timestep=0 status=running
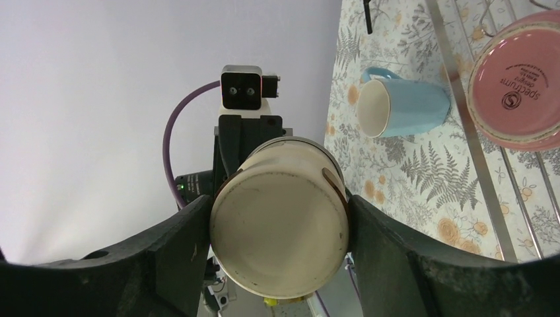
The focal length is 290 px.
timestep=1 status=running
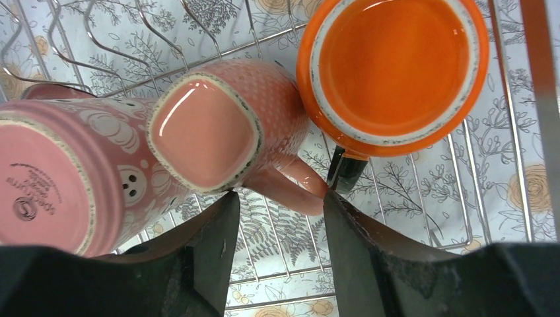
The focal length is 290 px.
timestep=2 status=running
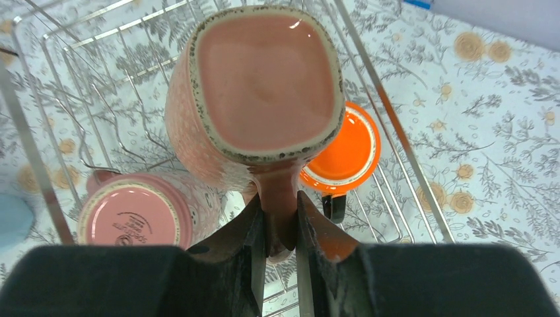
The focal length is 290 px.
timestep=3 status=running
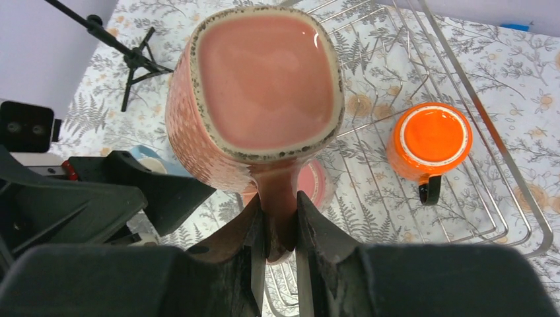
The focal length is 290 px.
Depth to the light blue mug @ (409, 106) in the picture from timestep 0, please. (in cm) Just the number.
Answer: 37.4
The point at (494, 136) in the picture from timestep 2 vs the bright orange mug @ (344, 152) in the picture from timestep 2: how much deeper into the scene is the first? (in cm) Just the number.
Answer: 11.6
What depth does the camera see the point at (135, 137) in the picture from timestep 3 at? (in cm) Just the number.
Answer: 57.1
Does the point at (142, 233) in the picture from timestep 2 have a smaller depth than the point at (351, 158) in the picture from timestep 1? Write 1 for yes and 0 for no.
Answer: 0
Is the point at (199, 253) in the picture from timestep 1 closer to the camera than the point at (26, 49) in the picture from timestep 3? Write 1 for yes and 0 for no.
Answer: 1
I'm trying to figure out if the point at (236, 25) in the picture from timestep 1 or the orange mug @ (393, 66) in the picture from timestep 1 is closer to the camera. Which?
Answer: orange mug @ (393, 66) in the picture from timestep 1
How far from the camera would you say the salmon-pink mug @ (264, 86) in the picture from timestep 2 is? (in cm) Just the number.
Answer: 9.0
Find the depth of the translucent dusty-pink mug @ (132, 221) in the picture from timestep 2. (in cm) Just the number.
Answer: 21.2
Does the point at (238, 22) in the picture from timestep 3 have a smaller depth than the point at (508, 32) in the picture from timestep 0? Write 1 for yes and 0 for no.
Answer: 1
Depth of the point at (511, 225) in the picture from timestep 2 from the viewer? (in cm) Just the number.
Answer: 35.7
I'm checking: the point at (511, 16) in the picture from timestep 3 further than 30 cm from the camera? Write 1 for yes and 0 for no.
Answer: 1
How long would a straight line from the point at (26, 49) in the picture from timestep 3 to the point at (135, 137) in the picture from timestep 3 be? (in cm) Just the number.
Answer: 28.9
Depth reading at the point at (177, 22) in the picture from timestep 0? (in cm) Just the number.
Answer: 65.3
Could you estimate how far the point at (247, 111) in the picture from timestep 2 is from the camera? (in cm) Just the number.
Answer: 8.8
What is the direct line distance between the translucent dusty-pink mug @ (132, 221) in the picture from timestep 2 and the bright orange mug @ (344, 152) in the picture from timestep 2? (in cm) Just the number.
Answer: 17.7
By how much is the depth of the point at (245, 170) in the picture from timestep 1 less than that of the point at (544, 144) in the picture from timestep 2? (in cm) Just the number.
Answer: 23.7
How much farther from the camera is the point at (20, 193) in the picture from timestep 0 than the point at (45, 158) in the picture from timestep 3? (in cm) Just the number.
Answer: 48.6
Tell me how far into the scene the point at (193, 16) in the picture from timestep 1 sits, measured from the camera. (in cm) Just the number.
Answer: 24.2
